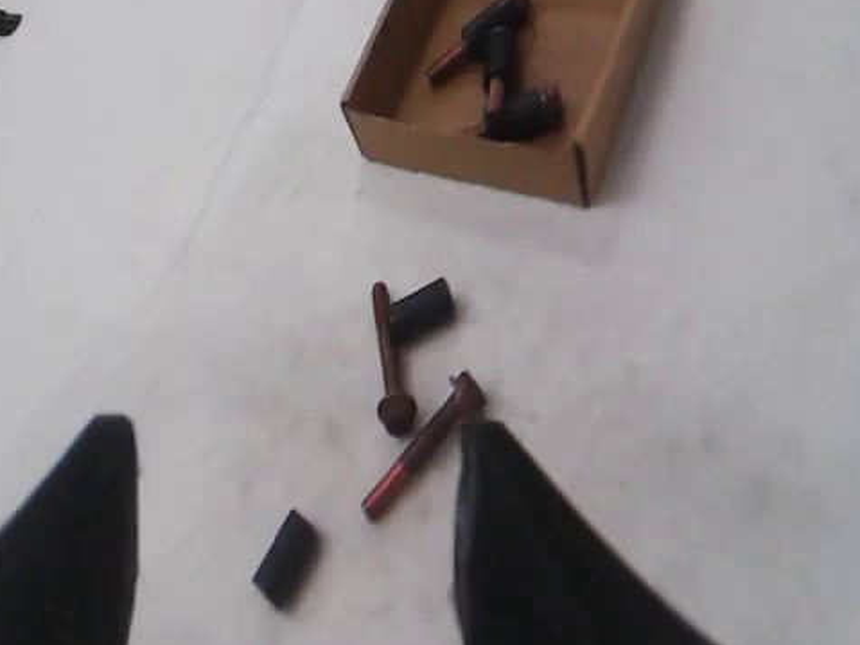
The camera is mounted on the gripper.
Is the width of the lone sleeve above 5cm? (yes/no)

No

